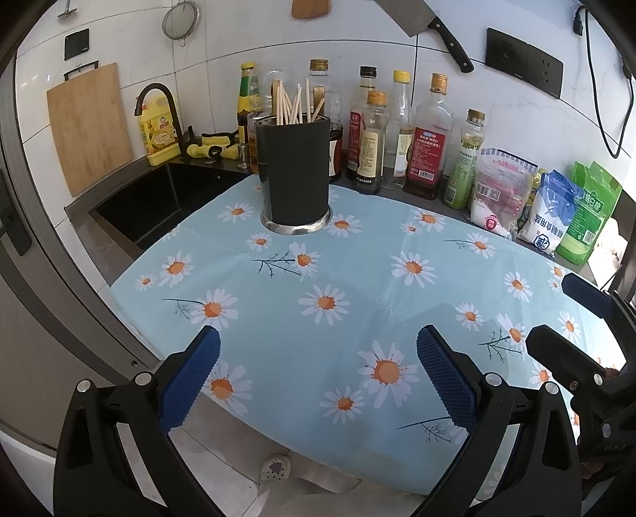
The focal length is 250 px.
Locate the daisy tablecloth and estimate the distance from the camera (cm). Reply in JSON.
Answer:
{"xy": [358, 286], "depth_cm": 29.5}

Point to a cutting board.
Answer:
[90, 123]

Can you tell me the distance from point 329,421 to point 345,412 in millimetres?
17

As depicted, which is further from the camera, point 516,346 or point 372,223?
point 372,223

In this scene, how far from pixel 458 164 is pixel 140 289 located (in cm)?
57.9

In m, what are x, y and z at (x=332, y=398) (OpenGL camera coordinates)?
(0.014, -0.127, -0.197)

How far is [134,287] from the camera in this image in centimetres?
28.4

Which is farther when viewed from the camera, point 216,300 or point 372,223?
point 372,223

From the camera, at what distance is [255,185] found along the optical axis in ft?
1.613

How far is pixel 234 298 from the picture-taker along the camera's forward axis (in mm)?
280

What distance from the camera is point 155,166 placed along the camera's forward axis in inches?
25.42

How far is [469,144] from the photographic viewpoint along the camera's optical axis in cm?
35.1

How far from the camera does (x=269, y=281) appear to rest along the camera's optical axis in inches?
11.80

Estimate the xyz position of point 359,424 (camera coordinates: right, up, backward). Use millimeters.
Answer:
(37, -146, -178)

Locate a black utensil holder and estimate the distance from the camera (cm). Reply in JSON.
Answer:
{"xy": [294, 171], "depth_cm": 30.9}

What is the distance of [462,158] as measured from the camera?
0.375 meters

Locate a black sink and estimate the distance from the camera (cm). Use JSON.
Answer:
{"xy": [151, 203], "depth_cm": 66.7}

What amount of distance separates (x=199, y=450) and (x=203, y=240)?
3.257ft

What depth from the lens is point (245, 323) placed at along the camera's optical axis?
255 millimetres

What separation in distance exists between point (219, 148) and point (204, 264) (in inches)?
18.53
